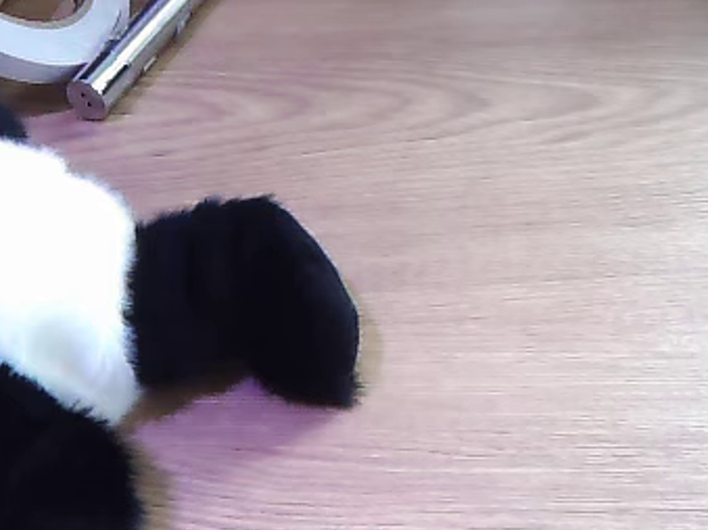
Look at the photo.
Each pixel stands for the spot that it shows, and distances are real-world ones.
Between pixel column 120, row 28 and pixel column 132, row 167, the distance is 8 centimetres.
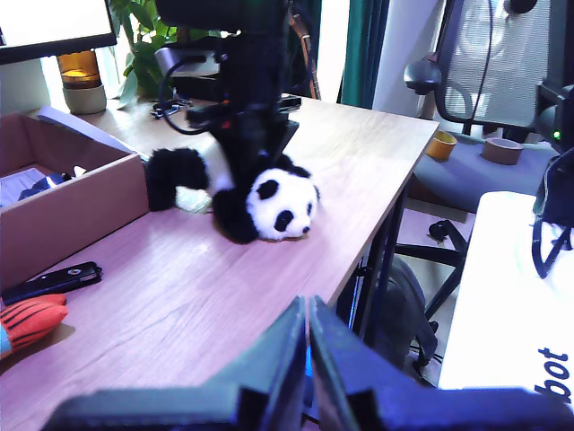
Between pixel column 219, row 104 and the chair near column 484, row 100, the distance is 111 centimetres.
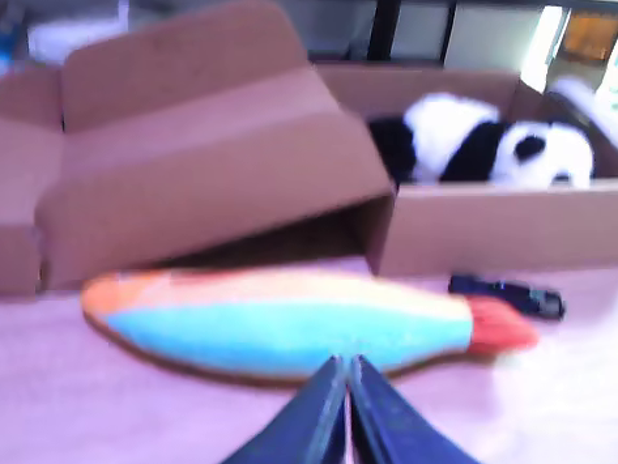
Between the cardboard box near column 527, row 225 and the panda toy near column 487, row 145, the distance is 7 centimetres.
